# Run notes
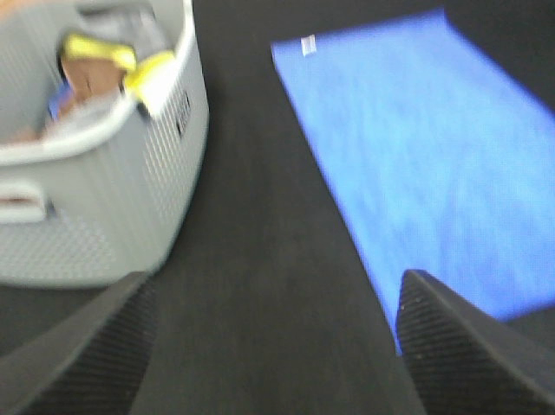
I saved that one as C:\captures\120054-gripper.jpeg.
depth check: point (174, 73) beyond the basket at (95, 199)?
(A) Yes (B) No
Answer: A
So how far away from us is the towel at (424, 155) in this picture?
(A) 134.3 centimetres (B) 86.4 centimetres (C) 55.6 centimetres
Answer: C
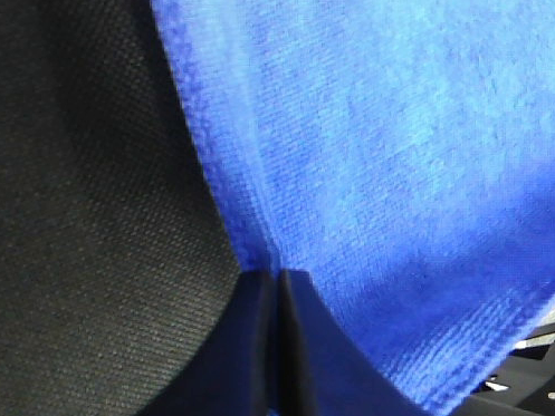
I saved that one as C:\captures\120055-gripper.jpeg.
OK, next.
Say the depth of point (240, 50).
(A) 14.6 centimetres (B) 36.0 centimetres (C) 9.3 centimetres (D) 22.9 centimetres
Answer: A
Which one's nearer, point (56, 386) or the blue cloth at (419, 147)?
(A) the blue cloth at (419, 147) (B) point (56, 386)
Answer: B
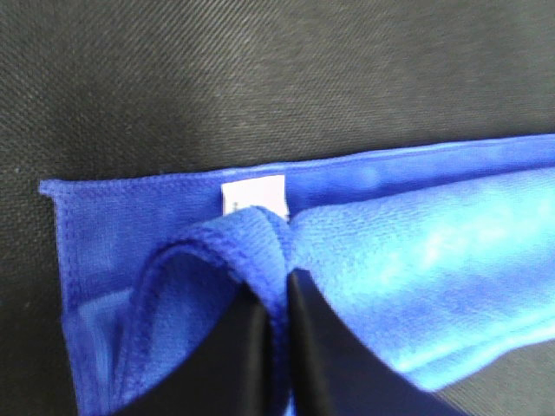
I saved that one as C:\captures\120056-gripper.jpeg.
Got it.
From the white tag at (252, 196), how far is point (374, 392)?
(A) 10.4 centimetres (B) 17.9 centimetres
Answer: A
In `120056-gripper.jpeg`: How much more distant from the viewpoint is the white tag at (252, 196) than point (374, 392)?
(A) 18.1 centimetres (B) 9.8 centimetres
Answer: B
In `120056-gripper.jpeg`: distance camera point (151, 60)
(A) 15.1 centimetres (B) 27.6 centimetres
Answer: A
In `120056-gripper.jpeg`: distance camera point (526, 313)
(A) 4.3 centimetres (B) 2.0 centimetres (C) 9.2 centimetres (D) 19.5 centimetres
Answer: D
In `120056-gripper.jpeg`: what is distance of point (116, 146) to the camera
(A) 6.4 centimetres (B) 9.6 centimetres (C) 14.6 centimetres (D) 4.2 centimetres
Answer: C
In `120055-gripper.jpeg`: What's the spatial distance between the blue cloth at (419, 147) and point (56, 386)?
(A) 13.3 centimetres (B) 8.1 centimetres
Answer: A
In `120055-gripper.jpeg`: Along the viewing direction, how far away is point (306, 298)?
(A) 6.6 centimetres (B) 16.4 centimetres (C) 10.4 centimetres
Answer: C
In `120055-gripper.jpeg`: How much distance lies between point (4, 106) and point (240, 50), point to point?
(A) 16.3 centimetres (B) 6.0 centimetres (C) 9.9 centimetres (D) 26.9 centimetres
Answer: B
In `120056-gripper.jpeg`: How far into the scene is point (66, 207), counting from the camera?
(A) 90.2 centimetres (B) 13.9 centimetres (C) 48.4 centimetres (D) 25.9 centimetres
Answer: B
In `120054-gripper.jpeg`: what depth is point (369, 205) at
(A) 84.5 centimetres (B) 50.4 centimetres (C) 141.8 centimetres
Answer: B
